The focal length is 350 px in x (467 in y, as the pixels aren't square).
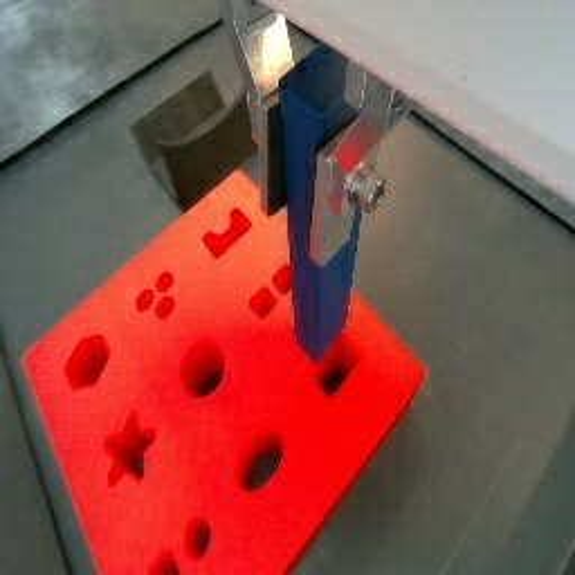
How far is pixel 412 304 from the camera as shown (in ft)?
1.104

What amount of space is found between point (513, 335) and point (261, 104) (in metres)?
0.301

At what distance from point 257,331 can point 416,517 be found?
0.160 meters

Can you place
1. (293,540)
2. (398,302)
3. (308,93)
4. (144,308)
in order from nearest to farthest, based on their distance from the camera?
1. (308,93)
2. (293,540)
3. (144,308)
4. (398,302)

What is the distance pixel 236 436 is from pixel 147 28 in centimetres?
49.6

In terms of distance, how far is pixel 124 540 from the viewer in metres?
0.225

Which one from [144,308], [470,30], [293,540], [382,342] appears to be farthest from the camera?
[144,308]

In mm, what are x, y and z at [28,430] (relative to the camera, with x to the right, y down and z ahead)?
(-226, 94, 311)

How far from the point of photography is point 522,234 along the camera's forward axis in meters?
0.360

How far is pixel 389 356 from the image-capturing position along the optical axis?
10.39 inches

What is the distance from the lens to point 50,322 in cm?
35.8

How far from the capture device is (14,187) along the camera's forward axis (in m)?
0.449

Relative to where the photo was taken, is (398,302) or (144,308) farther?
(398,302)

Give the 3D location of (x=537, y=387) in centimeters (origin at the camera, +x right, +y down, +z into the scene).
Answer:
(21.8, 6.2, 29.4)

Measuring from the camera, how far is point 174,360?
275 mm

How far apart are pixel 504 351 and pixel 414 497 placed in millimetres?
131

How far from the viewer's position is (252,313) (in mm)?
288

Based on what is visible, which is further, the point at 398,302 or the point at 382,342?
the point at 398,302

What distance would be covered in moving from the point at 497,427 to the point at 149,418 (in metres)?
0.274

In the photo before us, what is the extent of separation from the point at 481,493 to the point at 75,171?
0.515 metres

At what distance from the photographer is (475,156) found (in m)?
0.404

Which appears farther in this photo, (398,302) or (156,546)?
(398,302)

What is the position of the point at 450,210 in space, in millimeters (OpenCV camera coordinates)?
(185, -65, 381)
